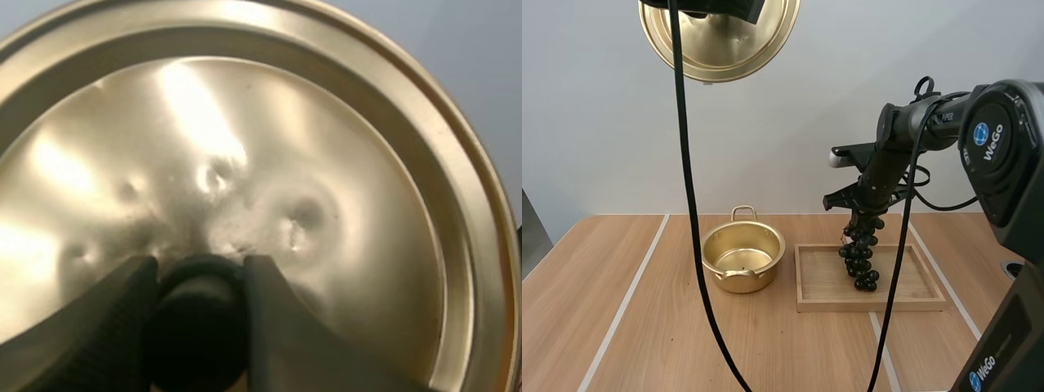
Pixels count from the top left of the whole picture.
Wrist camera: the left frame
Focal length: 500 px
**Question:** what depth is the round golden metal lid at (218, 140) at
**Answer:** 0.138 meters

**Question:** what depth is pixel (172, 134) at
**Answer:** 0.137 meters

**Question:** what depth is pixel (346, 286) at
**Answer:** 0.143 meters

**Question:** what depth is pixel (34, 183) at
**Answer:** 0.138 meters

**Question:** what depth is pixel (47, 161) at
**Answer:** 0.137 meters

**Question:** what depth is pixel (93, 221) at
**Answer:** 0.139 meters

